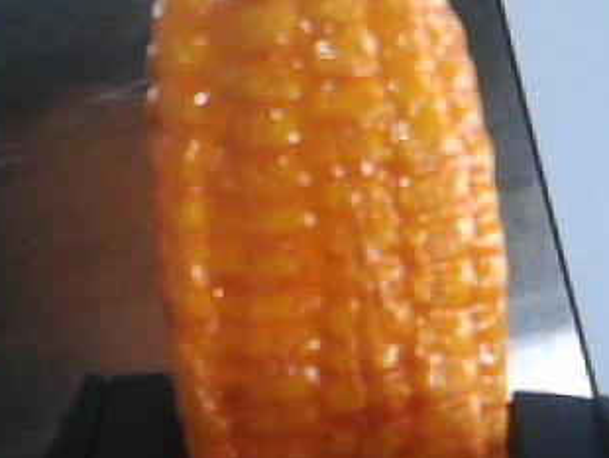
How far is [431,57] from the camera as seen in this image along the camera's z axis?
99 millimetres

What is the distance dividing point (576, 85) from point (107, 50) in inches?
5.41

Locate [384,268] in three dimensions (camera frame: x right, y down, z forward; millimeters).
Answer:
(8, 4, 96)

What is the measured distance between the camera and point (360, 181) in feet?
0.315

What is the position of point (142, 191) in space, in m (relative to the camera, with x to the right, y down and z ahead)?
(-0.028, -0.006, 0.168)

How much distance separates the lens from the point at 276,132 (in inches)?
3.74

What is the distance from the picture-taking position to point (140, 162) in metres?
0.169

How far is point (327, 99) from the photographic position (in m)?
0.096

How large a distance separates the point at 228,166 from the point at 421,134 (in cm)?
2.0

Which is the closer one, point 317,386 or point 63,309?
point 317,386

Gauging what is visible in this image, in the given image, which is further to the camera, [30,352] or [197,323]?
[30,352]

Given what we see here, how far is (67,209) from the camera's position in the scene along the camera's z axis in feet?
0.536

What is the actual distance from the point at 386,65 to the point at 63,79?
8.4 cm

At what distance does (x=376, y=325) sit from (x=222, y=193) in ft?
0.066

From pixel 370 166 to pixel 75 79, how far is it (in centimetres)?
8.5

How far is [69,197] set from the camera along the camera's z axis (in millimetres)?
164

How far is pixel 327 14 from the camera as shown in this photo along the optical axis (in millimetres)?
96

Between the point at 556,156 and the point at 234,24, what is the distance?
172 mm

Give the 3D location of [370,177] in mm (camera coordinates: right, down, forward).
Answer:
(7, -5, 96)

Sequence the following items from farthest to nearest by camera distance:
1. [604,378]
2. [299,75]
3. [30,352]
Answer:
[604,378]
[30,352]
[299,75]

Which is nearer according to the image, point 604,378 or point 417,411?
point 417,411

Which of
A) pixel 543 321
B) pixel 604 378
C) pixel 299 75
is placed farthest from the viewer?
pixel 604 378

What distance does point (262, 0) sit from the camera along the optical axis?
0.311ft
